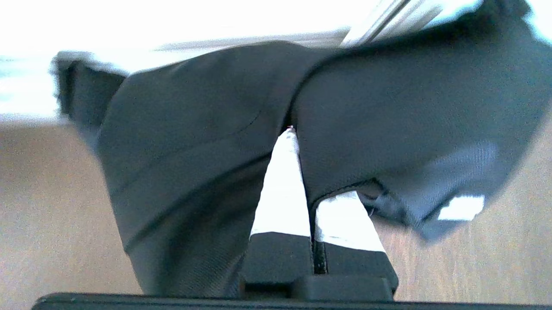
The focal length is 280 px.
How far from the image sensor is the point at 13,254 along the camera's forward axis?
47.7 cm

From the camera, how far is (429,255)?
2.146 ft

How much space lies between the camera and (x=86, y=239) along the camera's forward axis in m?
0.496

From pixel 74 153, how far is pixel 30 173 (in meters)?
0.078

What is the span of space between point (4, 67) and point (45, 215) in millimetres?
254

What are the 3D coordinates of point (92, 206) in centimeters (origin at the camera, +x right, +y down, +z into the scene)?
(-33.7, 9.3, 50.2)

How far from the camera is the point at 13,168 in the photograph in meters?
0.486

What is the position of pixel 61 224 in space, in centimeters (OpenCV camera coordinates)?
(-38.7, 12.3, 49.2)

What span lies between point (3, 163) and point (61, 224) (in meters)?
0.147

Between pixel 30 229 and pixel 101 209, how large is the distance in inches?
4.75

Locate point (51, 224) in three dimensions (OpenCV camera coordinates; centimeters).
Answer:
(-40.4, 12.3, 48.9)

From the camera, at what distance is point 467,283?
0.633 m

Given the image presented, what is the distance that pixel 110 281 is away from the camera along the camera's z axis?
0.496m

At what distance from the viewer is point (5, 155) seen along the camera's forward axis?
48.6cm

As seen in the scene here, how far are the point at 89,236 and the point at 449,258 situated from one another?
0.776m

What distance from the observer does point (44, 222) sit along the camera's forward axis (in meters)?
0.488

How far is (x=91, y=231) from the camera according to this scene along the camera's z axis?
498 mm
